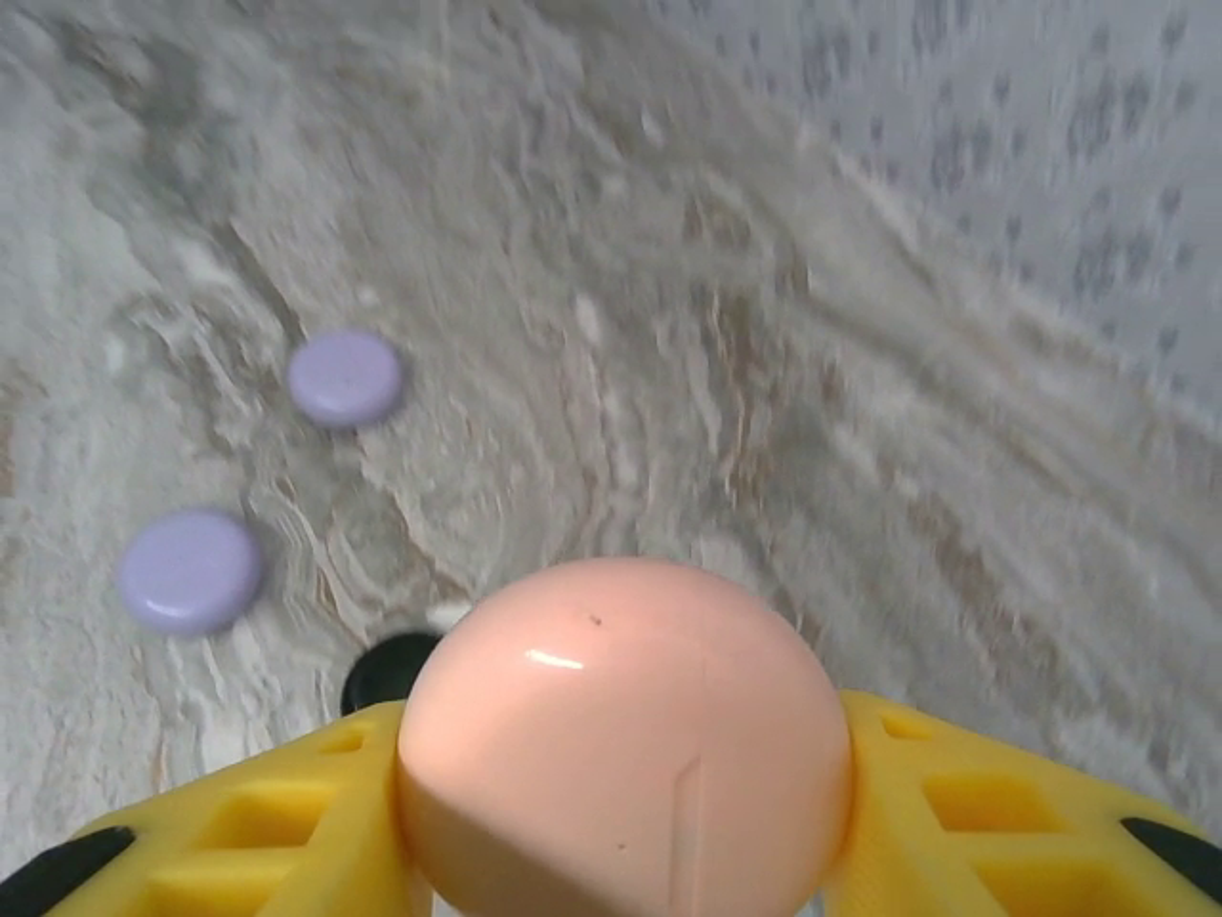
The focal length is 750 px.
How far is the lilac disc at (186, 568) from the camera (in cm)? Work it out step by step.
Physical span ≈ 4.9 cm
Edges: (146, 528), (236, 618)
Span in the image = sqrt((236 - 146)^2 + (618 - 528)^2) = 127 px
Distance from the camera = focal length * physical span / span in the image = 750 * 4.9 / 127 = 28.9 cm
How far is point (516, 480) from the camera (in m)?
0.34
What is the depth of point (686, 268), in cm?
43.3
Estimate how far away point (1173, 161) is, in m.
0.41
